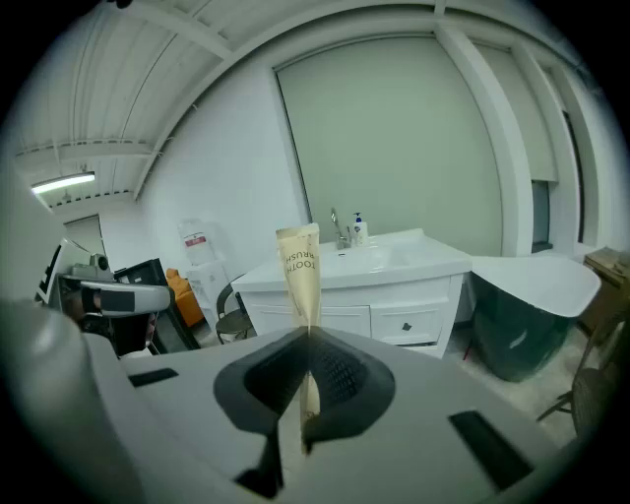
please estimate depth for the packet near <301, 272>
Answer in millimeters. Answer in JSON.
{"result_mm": 126}

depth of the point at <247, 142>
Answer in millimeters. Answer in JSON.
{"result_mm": 984}

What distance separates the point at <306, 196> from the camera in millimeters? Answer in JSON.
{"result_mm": 1119}

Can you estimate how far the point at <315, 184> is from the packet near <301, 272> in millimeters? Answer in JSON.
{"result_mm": 1085}

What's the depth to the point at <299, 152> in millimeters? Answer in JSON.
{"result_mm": 1036}

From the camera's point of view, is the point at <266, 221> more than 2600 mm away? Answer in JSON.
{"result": false}

